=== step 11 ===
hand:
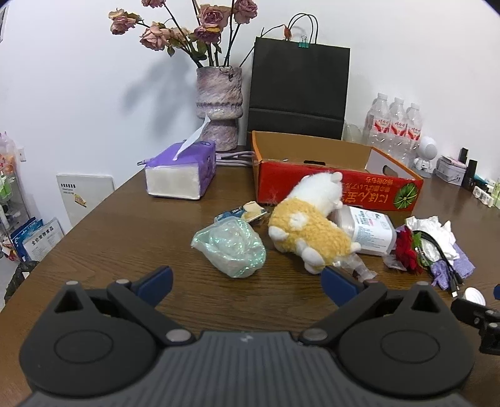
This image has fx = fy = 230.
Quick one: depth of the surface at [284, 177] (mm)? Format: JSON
{"result_mm": 352}

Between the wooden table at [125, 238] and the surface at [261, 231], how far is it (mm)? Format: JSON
{"result_mm": 196}

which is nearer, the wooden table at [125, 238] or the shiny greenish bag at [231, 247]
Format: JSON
{"result": "shiny greenish bag"}

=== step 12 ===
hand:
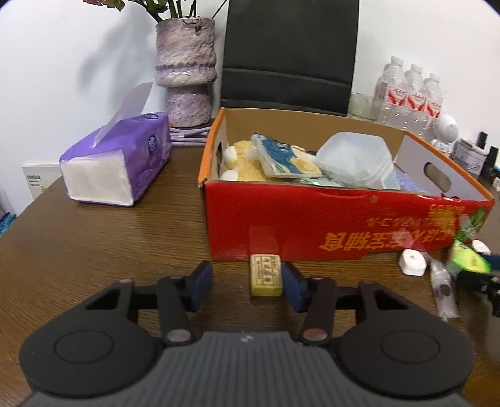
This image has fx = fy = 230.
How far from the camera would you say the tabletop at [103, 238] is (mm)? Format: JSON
{"result_mm": 193}

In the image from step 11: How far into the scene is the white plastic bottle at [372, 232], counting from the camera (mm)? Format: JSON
{"result_mm": 261}

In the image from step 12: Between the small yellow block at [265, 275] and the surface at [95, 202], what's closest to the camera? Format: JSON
{"result": "small yellow block at [265, 275]"}

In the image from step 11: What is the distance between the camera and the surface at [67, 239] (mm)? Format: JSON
{"result_mm": 283}

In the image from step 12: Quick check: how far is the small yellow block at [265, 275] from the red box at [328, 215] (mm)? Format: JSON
{"result_mm": 60}

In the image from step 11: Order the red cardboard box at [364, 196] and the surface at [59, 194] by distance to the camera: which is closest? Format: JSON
{"result": "red cardboard box at [364, 196]"}

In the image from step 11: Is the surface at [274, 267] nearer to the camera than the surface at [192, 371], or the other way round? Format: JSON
{"result": "surface at [192, 371]"}

